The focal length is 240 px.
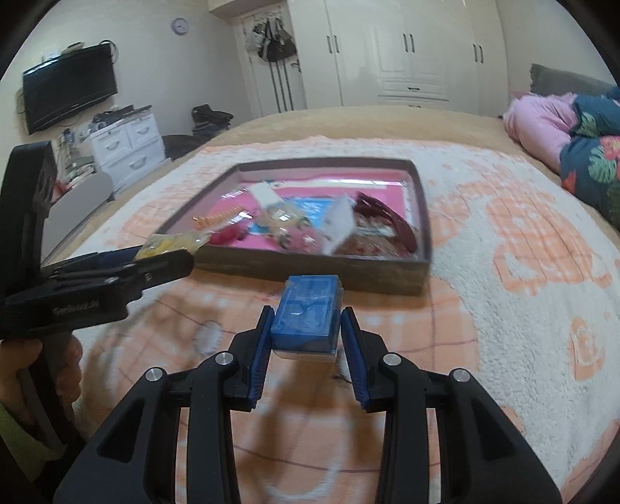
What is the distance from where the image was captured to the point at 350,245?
201mm

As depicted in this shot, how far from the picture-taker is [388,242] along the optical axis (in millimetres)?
198

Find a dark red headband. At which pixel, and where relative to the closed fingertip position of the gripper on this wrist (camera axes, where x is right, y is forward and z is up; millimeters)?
[391,217], offset (78, 82, 72)

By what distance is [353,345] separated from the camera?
3.44 inches

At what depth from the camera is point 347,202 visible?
219 mm

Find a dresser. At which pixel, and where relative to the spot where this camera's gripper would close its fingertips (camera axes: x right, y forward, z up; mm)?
(124,143), offset (-1175, 930, 752)

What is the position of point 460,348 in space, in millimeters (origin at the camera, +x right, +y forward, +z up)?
(106, 131, -64)

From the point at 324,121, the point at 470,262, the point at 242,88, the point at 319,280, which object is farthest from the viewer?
the point at 242,88

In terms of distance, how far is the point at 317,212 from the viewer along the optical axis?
11.47 inches

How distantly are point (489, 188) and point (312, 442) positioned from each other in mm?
404

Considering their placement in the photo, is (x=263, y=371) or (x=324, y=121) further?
(x=324, y=121)

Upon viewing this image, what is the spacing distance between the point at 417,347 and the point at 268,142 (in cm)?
68.9

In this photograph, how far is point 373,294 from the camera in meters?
0.19

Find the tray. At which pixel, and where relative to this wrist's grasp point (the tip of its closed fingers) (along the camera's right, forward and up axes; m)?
[310,267], offset (0.001, 0.062, 0.027)

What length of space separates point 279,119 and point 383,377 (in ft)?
4.61

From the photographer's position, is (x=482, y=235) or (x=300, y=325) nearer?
(x=300, y=325)

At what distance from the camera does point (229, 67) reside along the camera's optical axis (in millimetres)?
2302

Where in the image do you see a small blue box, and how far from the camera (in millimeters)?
(308,314), 111 millimeters

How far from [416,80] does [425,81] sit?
105 mm

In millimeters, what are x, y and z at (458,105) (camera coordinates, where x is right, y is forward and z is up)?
(1641, 1804, 1622)

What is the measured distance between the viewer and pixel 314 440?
0.10 metres
